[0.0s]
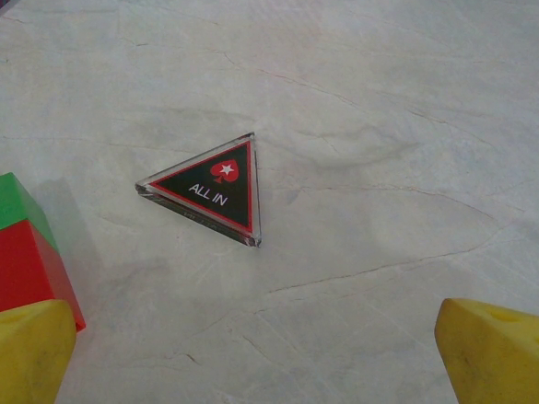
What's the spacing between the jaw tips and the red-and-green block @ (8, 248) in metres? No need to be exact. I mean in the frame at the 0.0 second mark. 0.10 m
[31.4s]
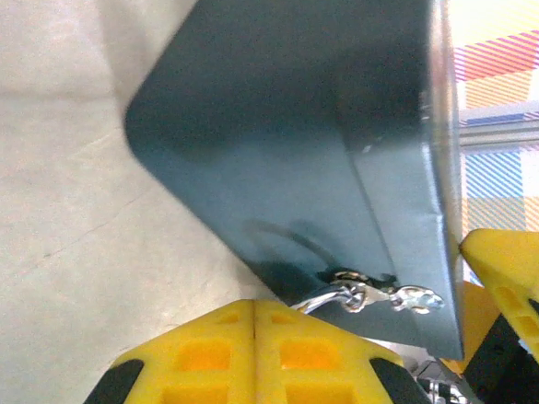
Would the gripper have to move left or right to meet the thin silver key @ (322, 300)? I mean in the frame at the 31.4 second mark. right
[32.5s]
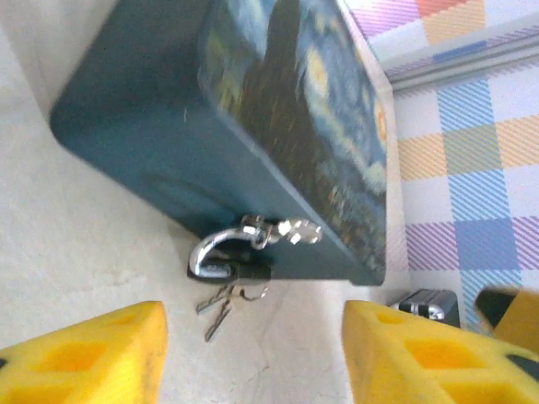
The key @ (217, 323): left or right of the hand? left
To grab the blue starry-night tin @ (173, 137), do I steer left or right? left
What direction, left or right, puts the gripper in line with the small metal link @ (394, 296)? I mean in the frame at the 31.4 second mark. right
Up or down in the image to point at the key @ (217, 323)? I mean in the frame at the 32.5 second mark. down
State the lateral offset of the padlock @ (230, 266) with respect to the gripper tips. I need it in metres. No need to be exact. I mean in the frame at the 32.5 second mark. left: 0.01 m
